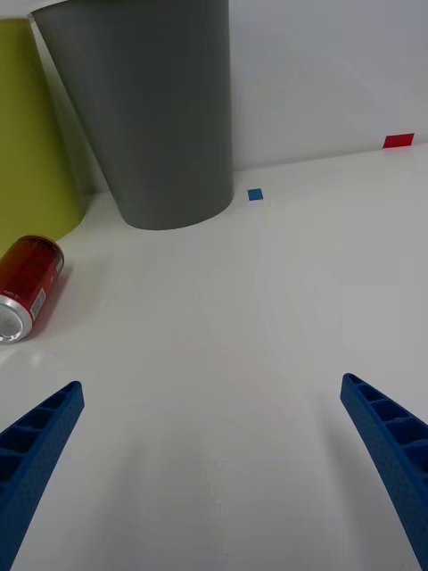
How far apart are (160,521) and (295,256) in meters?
0.25

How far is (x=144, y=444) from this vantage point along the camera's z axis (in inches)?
8.18

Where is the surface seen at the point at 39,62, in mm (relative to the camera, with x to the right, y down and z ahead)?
(-193, -249, 386)

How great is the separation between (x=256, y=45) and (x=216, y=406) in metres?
0.47

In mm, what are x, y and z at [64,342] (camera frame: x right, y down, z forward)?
(-124, 47, 291)

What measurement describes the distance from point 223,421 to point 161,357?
7.3 cm

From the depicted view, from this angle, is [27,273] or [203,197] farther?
[203,197]

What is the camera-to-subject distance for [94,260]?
1.301 feet

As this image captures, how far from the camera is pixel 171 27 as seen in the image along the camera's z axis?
0.986 feet

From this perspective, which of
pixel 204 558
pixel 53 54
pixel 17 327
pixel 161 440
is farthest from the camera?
pixel 53 54

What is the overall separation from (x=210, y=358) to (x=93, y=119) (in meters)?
0.28

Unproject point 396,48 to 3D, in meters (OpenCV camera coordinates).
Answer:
(0.251, -0.325, 0.474)

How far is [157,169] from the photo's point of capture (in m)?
0.38

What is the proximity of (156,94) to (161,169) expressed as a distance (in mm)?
75

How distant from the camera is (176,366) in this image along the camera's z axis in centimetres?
25.4

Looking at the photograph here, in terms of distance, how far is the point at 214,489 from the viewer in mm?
182

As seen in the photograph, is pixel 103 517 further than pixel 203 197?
No

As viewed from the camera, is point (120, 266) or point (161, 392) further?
point (120, 266)

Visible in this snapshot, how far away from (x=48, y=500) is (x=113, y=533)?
44mm

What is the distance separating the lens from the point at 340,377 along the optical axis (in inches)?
8.90

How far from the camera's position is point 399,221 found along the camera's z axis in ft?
1.22

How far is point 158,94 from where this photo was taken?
0.33 m

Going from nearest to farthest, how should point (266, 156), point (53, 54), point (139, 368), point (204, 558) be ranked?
point (204, 558) < point (139, 368) < point (53, 54) < point (266, 156)
